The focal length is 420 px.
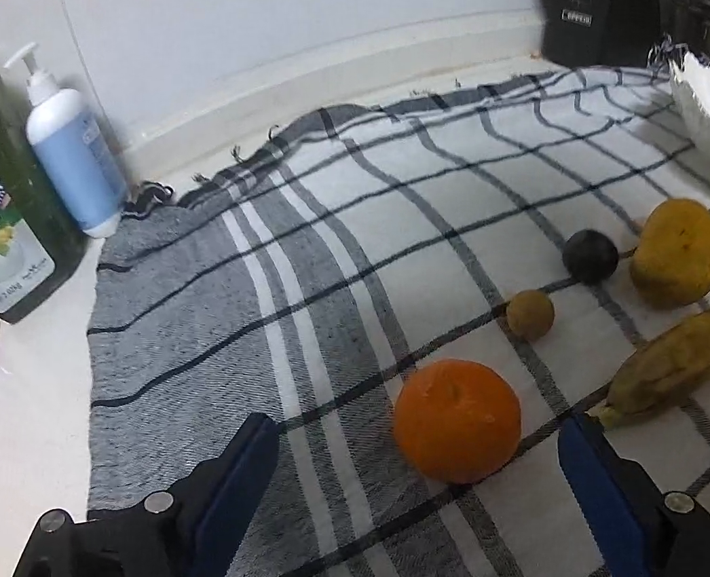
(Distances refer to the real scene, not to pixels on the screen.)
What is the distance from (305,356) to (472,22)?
434 mm

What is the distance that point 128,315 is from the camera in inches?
9.54

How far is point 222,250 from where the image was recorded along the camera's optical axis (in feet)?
0.883

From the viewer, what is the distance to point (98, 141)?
289 mm

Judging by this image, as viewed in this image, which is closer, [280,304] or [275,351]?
[275,351]

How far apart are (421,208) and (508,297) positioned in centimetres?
8.9

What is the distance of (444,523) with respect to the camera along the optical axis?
13.3cm

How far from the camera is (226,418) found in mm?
182

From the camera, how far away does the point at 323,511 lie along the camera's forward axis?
146mm

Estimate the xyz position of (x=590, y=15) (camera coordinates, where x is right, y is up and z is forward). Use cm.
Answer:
(24.9, 31.6, 34.0)

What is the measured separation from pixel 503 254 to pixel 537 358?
0.068 meters

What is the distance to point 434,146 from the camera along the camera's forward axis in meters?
0.304

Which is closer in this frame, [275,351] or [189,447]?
[189,447]

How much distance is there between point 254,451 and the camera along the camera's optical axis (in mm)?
93

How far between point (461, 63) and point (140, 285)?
0.408 meters

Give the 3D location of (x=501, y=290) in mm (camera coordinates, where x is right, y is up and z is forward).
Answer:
(73, -1, 201)

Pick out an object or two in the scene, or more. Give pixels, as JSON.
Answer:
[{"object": "counter", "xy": [36, 389]}]

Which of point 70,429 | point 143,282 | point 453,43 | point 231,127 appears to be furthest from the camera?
point 453,43
